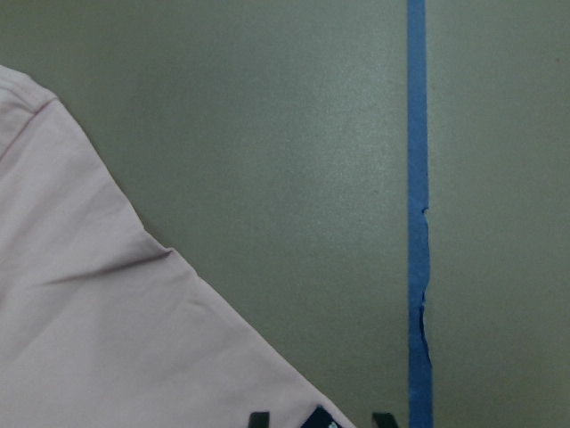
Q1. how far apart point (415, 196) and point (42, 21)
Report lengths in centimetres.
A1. 22.2

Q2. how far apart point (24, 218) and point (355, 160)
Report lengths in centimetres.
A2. 16.1

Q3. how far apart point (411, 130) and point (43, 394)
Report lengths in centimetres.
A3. 20.6

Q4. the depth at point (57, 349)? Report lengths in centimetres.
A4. 17.8

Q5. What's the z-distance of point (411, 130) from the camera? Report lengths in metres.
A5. 0.208

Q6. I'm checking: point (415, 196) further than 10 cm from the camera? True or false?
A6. True.

